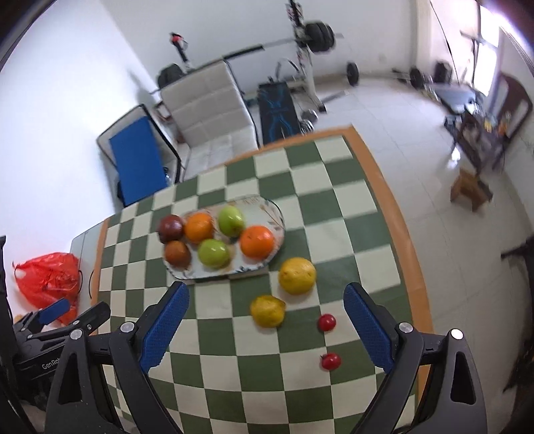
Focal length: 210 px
### For my lab report, what is the width of the yellow lemon at 297,274? Answer in centimeters. Digits only.
5.8

### For this image, determine the depth of the blue cushion at 140,168. Answer in centimeters. Digits only.
92.7

### Which one is less deep in the scene, the yellow lemon at 297,274 or the dark red apple at 171,225?
yellow lemon

### How much distance lies between the yellow lemon at 297,274 and the plate at 260,211, point to point? Answer in centimeters. Digits only.
16.8

### Any idea how far the blue cushion at 140,168 is from the dark red apple at 171,225? Answer in centimeters. Digits only.
78.1

